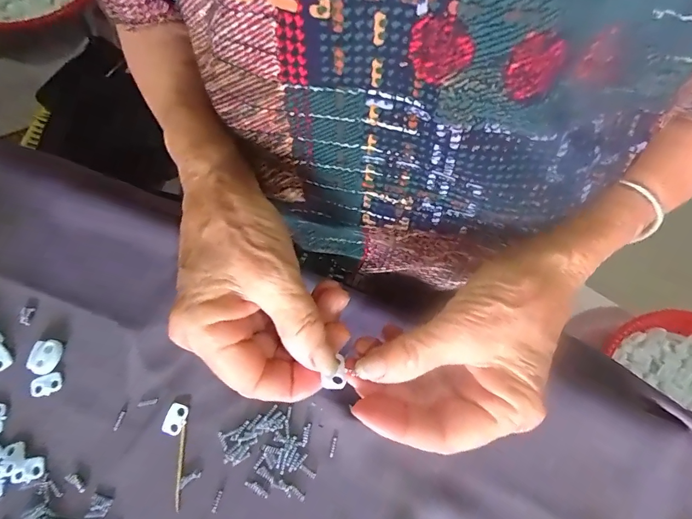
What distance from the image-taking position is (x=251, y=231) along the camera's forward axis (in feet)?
0.618

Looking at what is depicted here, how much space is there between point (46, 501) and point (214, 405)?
0.107m

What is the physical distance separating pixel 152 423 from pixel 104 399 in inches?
1.40

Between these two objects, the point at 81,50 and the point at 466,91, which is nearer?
the point at 466,91

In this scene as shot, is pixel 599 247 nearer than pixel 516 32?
No

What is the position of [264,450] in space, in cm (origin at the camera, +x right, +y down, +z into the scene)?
(-5.1, 11.9, 25.6)

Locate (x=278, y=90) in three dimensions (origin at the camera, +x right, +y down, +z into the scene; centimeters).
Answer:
(-3.1, -7.9, 19.3)

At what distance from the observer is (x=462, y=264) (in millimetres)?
280

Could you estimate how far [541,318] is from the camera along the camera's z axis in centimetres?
18.9

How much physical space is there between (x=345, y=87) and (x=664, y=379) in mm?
562

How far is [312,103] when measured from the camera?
7.69 inches

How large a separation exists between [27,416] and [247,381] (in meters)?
0.178

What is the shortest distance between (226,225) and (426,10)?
0.118 metres

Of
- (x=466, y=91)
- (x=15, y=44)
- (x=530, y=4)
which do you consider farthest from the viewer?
(x=15, y=44)

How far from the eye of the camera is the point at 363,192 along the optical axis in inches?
9.26

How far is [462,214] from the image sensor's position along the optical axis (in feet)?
0.738

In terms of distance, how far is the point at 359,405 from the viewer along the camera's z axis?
20.1cm

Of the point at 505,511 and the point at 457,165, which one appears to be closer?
the point at 457,165

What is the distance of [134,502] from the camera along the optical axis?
245 millimetres

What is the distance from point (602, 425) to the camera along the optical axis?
0.907ft

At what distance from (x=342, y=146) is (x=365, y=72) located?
0.044 metres

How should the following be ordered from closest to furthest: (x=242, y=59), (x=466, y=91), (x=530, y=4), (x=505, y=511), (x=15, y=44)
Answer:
1. (x=530, y=4)
2. (x=466, y=91)
3. (x=242, y=59)
4. (x=505, y=511)
5. (x=15, y=44)

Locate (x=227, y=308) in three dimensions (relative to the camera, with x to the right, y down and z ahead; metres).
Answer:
(-0.053, 0.022, 0.184)
